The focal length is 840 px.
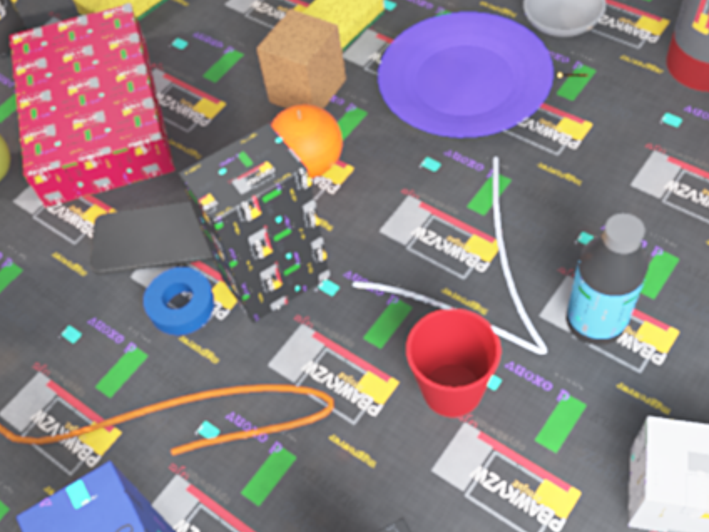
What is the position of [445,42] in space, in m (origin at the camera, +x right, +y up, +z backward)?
(0.108, 0.265, -1.017)

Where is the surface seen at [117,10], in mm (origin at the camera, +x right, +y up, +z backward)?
(-286, 308, -1027)

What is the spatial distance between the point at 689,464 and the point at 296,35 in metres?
0.591

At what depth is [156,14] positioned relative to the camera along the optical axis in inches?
43.46

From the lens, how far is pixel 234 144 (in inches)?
28.91

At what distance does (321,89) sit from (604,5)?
1.134 feet

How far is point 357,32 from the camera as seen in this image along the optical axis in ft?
3.402

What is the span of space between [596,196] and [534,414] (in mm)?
257

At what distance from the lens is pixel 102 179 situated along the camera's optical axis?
0.931 m

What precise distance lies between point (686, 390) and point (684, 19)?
0.405 meters

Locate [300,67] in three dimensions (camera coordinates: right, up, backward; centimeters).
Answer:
(-5.9, 21.3, -91.7)

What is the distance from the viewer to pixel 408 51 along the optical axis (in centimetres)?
100.8

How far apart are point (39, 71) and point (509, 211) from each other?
0.562 metres

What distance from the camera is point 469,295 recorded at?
2.722 ft

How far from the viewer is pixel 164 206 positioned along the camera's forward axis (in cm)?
91.5

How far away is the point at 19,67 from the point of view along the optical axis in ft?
3.240

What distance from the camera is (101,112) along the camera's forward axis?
93.5 centimetres
